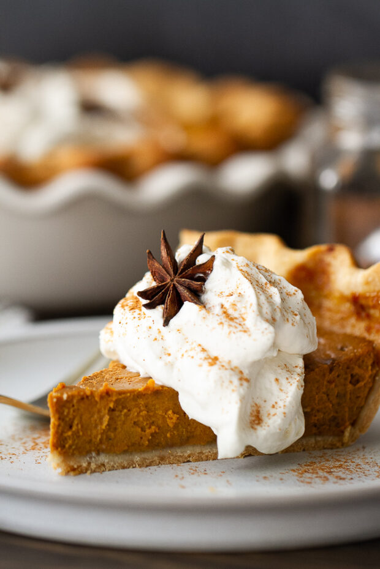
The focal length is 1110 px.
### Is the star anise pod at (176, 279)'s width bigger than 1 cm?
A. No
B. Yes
B. Yes

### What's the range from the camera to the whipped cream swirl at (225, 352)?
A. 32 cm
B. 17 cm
A. 32 cm

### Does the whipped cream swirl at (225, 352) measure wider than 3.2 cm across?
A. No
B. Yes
B. Yes

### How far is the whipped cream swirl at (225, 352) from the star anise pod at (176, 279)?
3 cm

